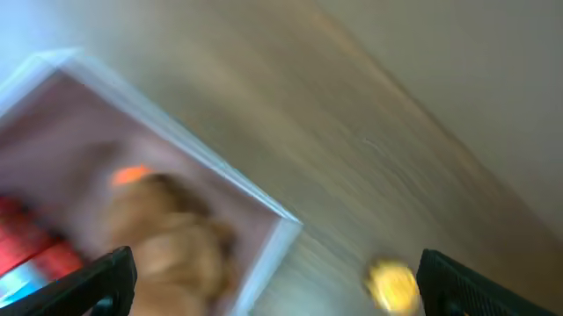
> Of the two upright gridlines in a rule-of-thirds overlay, which one, left or right, is more distant from the box seen at (84, 128)?
right
> Moving the brown toy seen at (179, 240) which way, right or left, would make it more off-centre in the picture?
left
